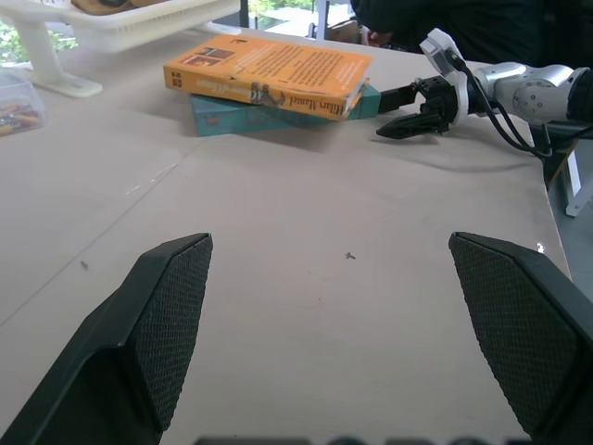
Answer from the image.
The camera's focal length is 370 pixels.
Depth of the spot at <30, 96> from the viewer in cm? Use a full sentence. In camera coordinates, the spot at <30, 96> has a depth of 43.9 cm.
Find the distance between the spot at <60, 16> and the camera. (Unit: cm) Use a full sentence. The z-distance from the camera to the spot at <60, 16> is 45.5 cm.
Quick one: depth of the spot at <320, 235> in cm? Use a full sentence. The z-distance from the camera to the spot at <320, 235> is 31.2 cm.
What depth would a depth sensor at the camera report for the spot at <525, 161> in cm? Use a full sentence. From the look of it, the spot at <525, 161> is 42.6 cm from the camera.
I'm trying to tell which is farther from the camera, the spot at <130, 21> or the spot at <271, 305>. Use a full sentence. Of the spot at <130, 21> and the spot at <271, 305>, the one farther from the camera is the spot at <130, 21>.
